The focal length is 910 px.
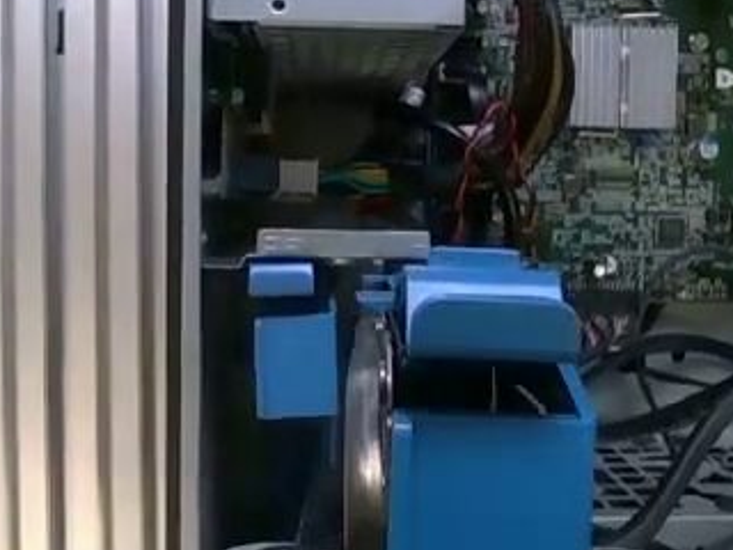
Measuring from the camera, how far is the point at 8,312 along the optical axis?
0.380m

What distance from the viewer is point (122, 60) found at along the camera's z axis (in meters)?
0.378

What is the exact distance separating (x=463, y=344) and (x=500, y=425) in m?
0.011

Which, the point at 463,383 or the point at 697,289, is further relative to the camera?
the point at 697,289

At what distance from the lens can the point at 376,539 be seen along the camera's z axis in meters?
0.111

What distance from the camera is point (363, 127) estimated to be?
1.153 feet

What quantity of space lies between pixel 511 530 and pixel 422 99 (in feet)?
0.808

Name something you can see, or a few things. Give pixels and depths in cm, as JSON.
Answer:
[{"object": "disk", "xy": [367, 461], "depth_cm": 11.5}]

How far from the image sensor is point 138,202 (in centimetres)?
38.3

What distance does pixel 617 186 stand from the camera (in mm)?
373

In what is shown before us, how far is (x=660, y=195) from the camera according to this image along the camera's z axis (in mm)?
375

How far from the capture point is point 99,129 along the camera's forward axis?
37.9cm

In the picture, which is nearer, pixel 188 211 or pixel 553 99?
pixel 188 211

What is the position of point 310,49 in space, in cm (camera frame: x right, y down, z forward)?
(-1.6, -6.3, 25.2)

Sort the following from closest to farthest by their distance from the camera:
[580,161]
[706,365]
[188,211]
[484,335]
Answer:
[484,335] < [188,211] < [580,161] < [706,365]

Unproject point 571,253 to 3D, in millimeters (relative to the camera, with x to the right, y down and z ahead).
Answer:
(84, -9, 374)

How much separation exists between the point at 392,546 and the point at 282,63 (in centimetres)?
19.7

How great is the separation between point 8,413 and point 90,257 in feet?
0.243
